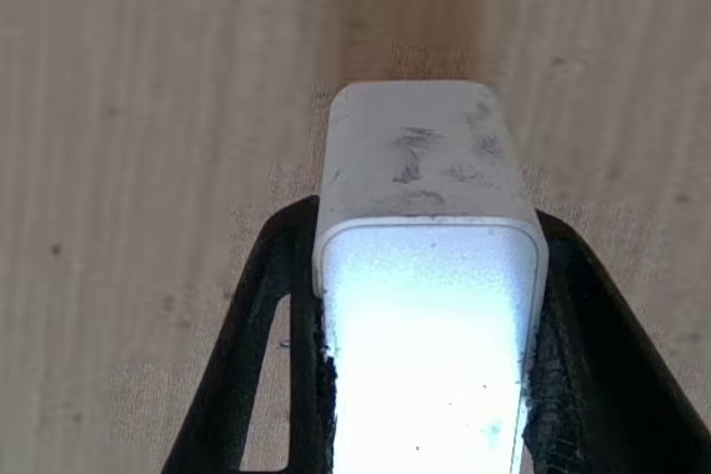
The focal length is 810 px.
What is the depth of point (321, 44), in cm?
14.5
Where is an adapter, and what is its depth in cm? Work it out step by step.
Position in the image: (424, 340)
Opposite edges: (323, 321), (537, 321)
Apparent size = 537 − 323 = 214 px
Physical size ≈ 2.7 cm
Distance = focal length × physical size / apparent size = 810 × 2.7 / 214 = 10.2 cm
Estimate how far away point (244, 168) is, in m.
0.15
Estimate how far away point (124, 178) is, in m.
0.15
